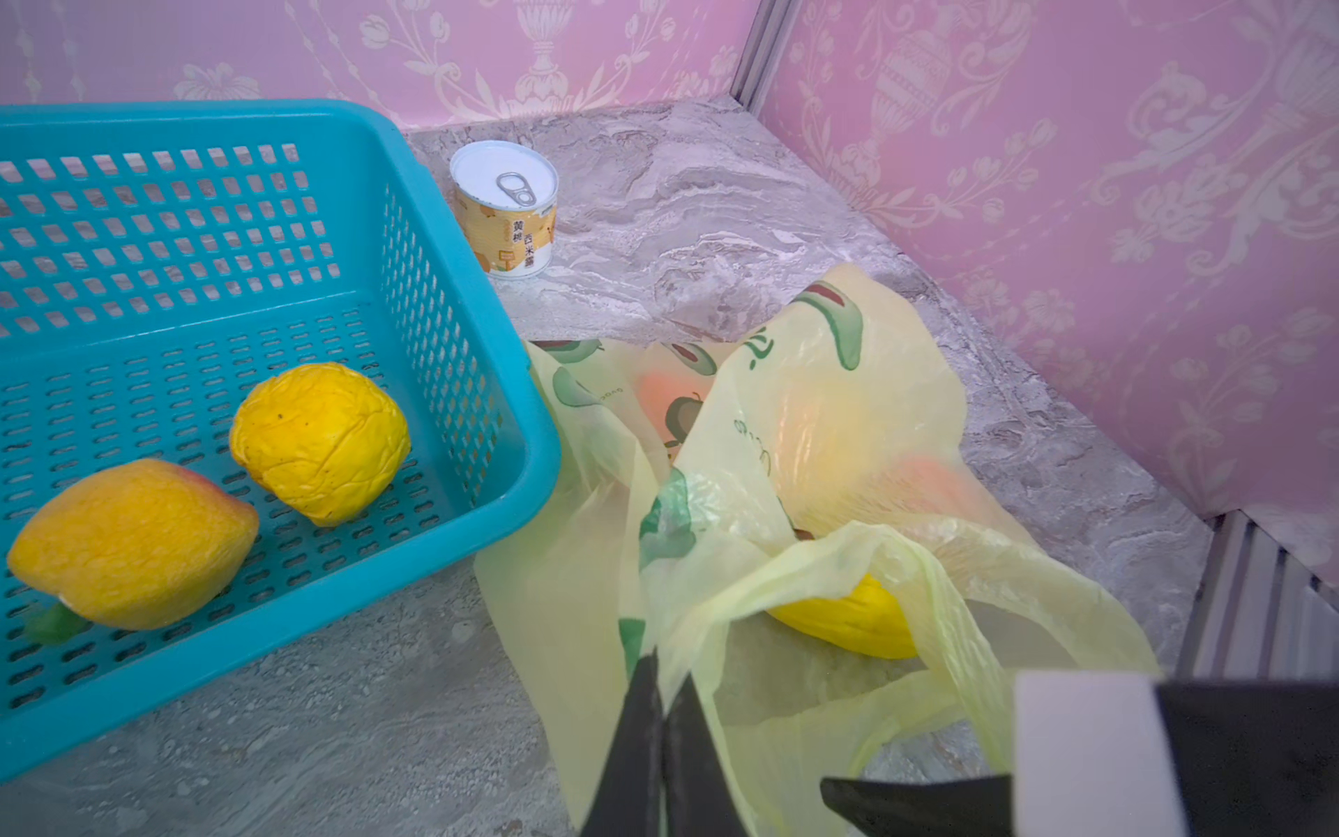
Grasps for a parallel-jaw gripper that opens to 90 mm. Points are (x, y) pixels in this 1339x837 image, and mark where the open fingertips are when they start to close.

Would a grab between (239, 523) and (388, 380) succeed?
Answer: Yes

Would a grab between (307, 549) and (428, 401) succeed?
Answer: No

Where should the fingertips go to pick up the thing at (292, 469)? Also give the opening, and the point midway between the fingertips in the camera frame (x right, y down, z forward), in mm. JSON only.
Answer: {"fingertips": [[224, 493], [416, 398]], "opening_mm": 88, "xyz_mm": [-167, 14, 234]}

